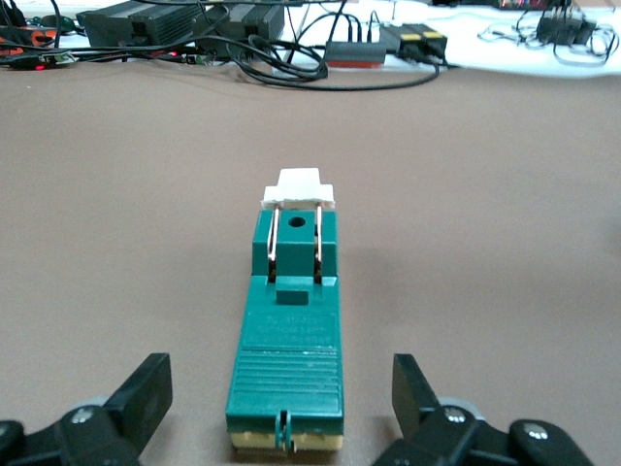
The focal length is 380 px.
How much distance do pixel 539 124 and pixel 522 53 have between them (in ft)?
1.136

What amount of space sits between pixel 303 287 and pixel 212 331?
58 millimetres

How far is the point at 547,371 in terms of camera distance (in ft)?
0.588

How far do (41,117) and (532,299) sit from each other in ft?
1.614

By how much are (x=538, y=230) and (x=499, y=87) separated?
0.315 meters

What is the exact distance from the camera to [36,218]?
26.9 centimetres

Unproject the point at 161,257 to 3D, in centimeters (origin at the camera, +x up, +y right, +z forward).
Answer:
(-1.3, -9.7, 23.9)

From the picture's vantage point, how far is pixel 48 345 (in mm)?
189

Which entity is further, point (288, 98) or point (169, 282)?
point (288, 98)

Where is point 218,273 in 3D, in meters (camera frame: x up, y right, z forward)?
(-0.022, -0.058, 0.229)

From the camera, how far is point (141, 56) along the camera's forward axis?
567 millimetres

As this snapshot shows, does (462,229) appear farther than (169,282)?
Yes

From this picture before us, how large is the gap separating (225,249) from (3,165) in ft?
0.788

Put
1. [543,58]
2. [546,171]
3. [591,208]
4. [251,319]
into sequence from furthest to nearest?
1. [543,58]
2. [546,171]
3. [591,208]
4. [251,319]

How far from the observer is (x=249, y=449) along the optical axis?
0.149m

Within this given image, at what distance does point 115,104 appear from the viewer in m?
0.437

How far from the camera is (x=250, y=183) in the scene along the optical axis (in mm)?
308

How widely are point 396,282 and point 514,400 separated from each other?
0.084m

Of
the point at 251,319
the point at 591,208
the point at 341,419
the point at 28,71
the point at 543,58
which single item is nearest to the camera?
the point at 341,419

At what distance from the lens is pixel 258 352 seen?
151 mm

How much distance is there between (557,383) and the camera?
0.571ft

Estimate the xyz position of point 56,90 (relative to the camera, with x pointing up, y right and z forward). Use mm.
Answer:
(186, -325, 473)
